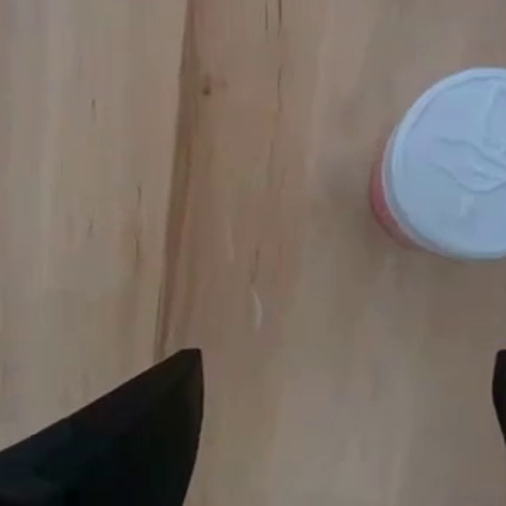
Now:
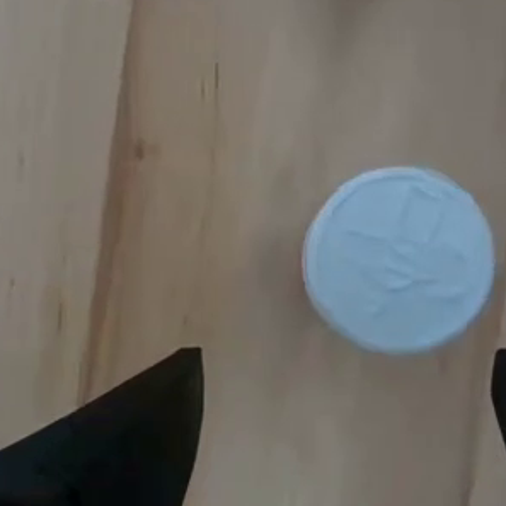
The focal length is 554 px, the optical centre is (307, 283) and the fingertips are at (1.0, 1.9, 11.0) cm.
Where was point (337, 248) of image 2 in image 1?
[421, 153]
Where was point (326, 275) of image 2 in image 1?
[410, 181]
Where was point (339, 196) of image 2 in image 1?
[423, 102]
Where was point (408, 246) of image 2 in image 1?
[494, 147]
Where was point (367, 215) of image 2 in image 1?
[452, 118]
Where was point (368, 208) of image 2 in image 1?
[454, 111]
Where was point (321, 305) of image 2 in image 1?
[402, 214]
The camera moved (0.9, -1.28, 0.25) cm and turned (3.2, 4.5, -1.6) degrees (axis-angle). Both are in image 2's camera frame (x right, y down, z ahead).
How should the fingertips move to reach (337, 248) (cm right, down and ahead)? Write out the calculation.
In image 1: (421, 153)
Lens distortion: small
Without the rotation = (421, 153) rotated by (-3.2, -4.5, 1.6) degrees = (378, 189)
Shift in y = 189 - 248 = -59 px
Pixels from centre = 189 - 283 = -94 px
Depth = (focal length * move down - pixels from centre * move ahead) / shift = (554 * (-1.28) - (-94) * 0.25) / (-59) = (-709.12 - (-23.5)) / (-59) = -685.62 / (-59) = 11.6 cm
Right of the camera = (x - centre x) * depth / focal length = (337 - 307) * 11.6 / 554 = 0.6 cm
Down from the camera = (y - centre y) * depth / focal length = (248 - 283) * 11.6 / 554 = -0.7 cm
From the fingertips = (right, down, depth) - fingertips = (0.6, -0.7, 11.6) - (1.0, 1.9, 11.0) = (-0.4, -2.6, 0.6) cm
Between the fingers? no
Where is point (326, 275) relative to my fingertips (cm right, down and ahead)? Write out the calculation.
In image 1: (410, 181)
Lens distortion: small
Without the rotation = (410, 181) rotated by (-3.2, -4.5, 1.6) degrees = (367, 216)
Shift in y = 216 - 275 = -59 px
Pixels from centre = 216 - 283 = -67 px
Depth = (focal length * move down - pixels from centre * move ahead) / shift = (554 * (-1.28) - (-67) * 0.25) / (-59) = (-709.12 - (-16.75)) / (-59) = -692.37 / (-59) = 11.7 cm
Right of the camera = (x - centre x) * depth / focal length = (326 - 307) * 11.7 / 554 = 0.4 cm
Down from the camera = (y - centre y) * depth / focal length = (275 - 283) * 11.7 / 554 = -0.2 cm
From the fingertips = (right, down, depth) - fingertips = (0.4, -0.2, 11.7) - (1.0, 1.9, 11.0) = (-0.6, -2.1, 0.7) cm
Between the fingers? maybe
